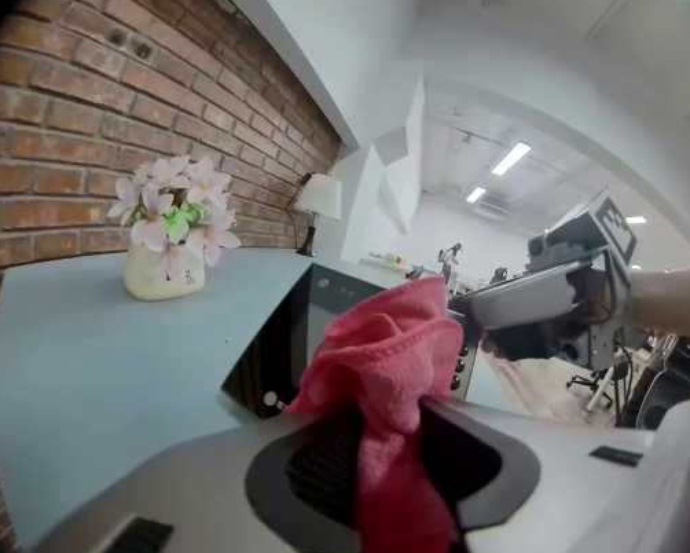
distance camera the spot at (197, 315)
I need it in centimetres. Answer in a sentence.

The estimated depth of the spot at (197, 315) from the camera is 23.8 centimetres.

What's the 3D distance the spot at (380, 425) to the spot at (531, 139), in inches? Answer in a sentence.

Measured point to point, the spot at (380, 425) and the spot at (531, 139) are 137.4 inches apart.

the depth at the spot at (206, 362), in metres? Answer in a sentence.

In camera coordinates, the spot at (206, 362) has a depth of 0.168 metres.

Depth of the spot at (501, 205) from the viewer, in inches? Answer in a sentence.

The distance between the lens and the spot at (501, 205) is 146.8 inches.

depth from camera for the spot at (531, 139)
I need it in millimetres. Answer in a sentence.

The spot at (531, 139) appears at a camera distance of 1809 millimetres.

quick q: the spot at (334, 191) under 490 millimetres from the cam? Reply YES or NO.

NO

